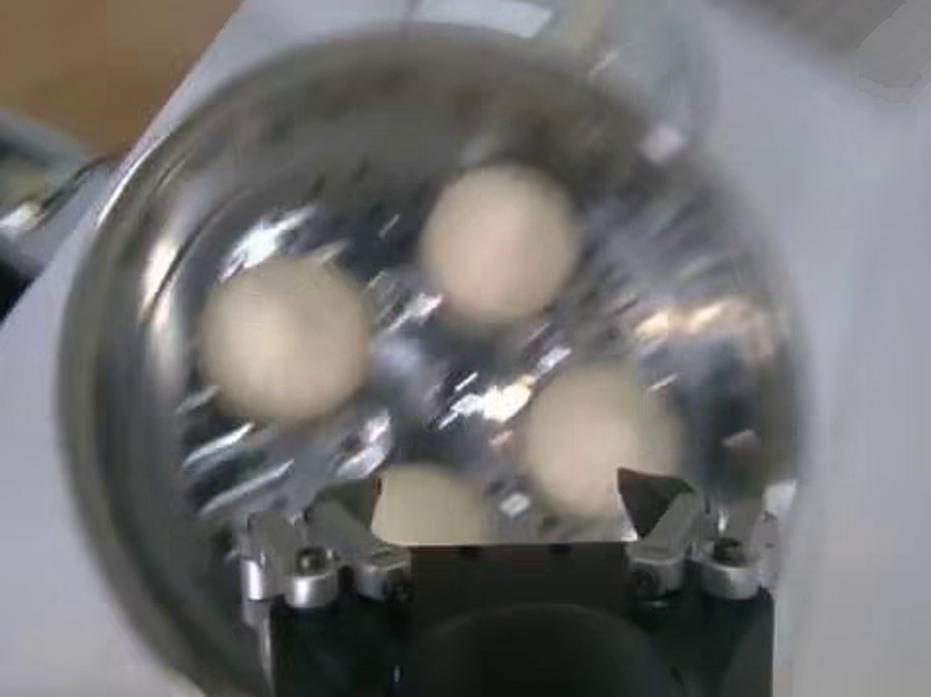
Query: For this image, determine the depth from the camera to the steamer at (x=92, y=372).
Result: 22.8 cm
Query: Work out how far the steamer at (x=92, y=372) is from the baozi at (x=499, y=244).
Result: 17.9 cm
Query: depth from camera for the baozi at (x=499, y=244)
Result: 31.1 cm
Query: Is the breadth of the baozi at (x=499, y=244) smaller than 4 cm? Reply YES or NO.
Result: NO
